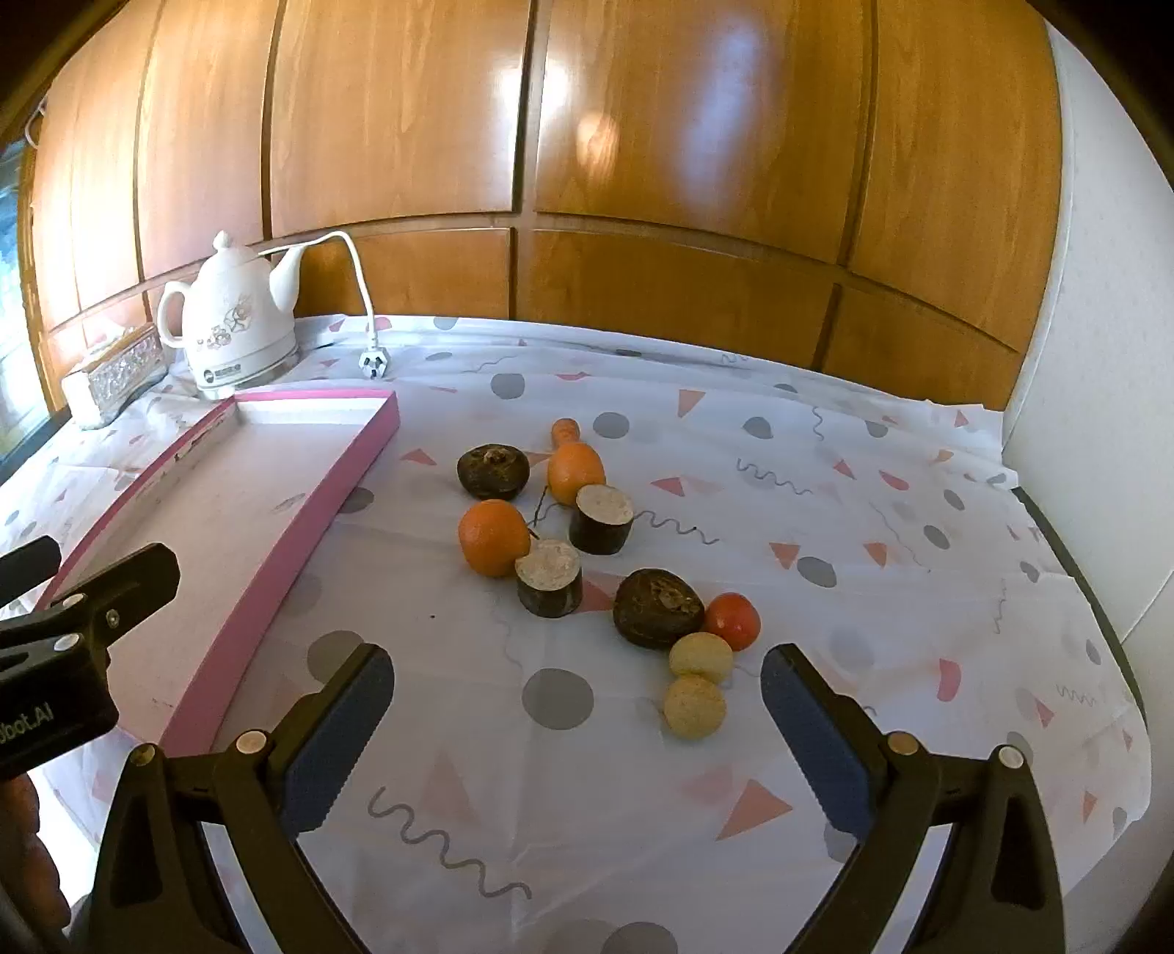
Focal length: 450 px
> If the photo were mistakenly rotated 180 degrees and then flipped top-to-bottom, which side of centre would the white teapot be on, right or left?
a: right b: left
a
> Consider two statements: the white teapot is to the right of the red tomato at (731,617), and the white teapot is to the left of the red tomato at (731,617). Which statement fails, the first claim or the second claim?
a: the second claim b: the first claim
b
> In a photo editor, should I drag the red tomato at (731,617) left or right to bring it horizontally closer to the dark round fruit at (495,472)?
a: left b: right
a
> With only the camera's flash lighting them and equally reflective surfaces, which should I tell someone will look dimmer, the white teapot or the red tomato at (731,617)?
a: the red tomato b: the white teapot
b
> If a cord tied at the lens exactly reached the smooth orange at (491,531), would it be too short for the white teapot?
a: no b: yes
b
